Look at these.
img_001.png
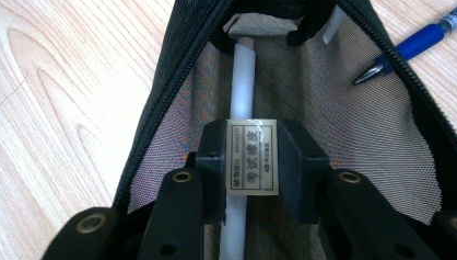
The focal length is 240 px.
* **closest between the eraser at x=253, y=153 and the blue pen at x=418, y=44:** the eraser
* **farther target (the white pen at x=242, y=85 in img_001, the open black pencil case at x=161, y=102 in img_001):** the white pen
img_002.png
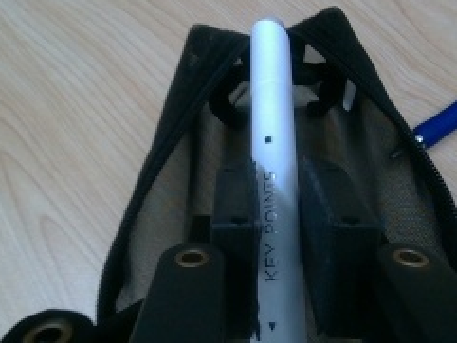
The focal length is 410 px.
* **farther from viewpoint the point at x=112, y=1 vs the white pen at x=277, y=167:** the point at x=112, y=1
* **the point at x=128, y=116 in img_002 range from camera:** 22 cm
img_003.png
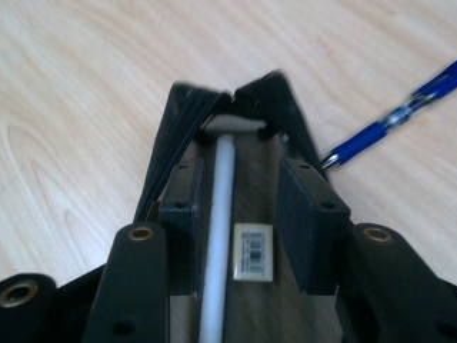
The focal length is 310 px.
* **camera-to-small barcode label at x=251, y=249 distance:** 19 cm
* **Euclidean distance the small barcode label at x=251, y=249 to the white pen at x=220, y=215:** 3 cm
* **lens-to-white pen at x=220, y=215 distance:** 19 cm
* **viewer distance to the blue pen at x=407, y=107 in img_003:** 21 cm
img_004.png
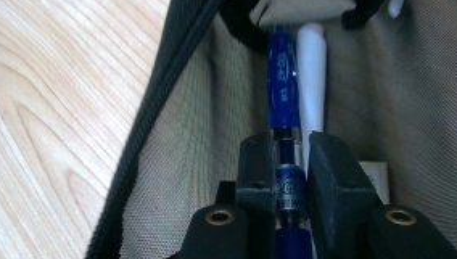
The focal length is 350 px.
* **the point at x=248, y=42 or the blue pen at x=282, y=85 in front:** the blue pen at x=282, y=85
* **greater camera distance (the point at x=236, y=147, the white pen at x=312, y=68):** the point at x=236, y=147
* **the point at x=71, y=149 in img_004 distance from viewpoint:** 17 cm
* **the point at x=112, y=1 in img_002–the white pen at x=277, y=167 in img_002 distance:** 21 cm
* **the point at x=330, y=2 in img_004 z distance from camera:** 15 cm
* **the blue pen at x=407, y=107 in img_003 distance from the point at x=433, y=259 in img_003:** 10 cm
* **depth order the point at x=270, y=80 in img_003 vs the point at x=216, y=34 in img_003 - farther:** the point at x=216, y=34 in img_003
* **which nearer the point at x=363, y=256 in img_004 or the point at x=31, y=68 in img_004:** the point at x=363, y=256 in img_004
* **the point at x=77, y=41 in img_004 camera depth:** 19 cm
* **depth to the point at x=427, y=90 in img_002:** 21 cm
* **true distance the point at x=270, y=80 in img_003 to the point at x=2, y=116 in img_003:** 21 cm
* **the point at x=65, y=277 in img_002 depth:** 19 cm
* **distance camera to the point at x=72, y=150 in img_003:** 22 cm
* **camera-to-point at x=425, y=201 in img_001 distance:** 13 cm
